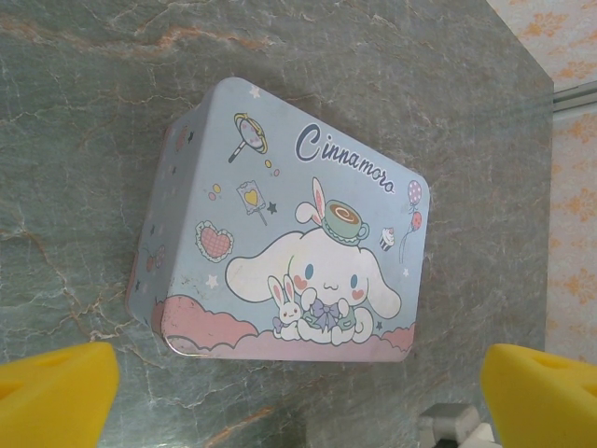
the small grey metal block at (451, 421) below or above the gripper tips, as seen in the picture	Below.
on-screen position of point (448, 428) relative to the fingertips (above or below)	Below.
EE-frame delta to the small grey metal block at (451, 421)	Right 8.0 cm / down 10.2 cm / forward 5.8 cm.
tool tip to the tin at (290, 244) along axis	9.5 cm.
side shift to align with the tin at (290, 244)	Left 0.4 cm.
